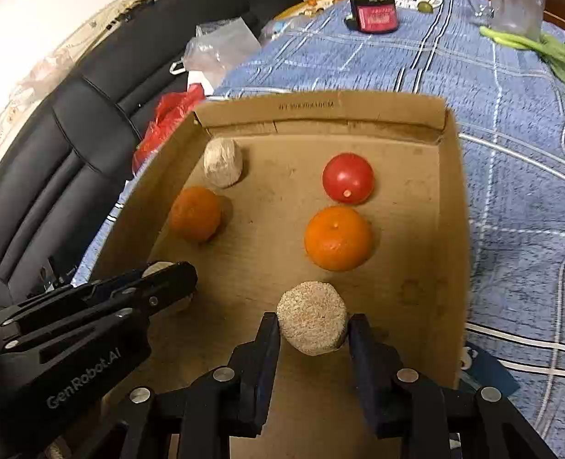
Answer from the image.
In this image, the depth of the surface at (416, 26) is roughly 27.3 cm.
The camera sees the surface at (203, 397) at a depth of 6.6 cm.
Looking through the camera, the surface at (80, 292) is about 12.8 cm away.
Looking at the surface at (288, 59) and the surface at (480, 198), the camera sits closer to the surface at (480, 198).
